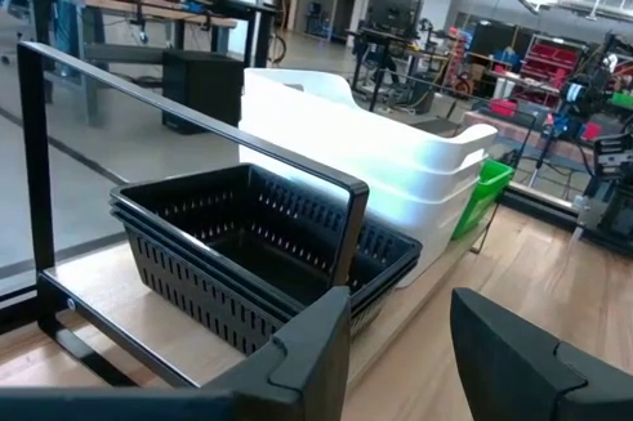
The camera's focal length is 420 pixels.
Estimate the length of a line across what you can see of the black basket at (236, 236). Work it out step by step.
Real size ≈ 16.0 cm
Opposite edges: (142, 278), (396, 231)
Apparent size = √((396 - 142)² + (278 - 231)²) = 258 px
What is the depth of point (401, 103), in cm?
447.3
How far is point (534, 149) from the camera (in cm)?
164.4
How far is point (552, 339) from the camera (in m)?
0.075
